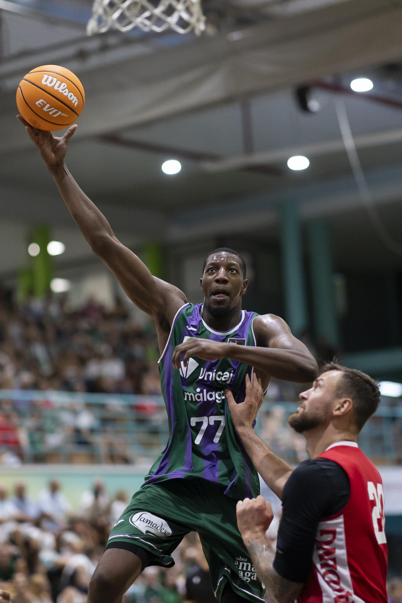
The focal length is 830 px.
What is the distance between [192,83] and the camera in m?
11.9

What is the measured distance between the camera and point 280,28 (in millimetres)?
11234

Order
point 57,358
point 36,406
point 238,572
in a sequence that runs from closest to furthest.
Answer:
point 238,572 → point 36,406 → point 57,358

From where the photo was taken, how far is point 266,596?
192 inches

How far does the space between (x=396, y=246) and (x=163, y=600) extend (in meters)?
18.8

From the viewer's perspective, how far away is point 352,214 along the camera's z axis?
23250mm

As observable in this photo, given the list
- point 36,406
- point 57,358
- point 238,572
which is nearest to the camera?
point 238,572

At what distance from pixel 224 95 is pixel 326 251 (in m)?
12.5

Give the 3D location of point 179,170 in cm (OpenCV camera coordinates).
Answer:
(-54, -327, 2062)

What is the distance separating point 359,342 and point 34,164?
13917 millimetres

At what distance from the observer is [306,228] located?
78.6 ft

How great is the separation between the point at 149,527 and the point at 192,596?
96.4 inches

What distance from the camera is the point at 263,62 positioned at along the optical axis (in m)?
11.4

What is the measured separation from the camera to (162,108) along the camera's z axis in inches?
478

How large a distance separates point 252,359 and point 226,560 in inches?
44.8

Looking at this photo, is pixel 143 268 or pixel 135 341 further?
pixel 135 341

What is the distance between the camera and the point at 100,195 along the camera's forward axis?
22734 millimetres

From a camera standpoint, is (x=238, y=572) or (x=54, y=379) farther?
(x=54, y=379)

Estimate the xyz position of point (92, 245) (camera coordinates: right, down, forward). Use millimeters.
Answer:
(-594, -304, 4516)

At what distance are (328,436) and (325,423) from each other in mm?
55

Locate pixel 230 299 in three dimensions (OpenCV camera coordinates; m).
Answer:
(0.16, -0.01, 4.43)

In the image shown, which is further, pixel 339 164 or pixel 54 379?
pixel 339 164

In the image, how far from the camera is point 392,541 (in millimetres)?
15406
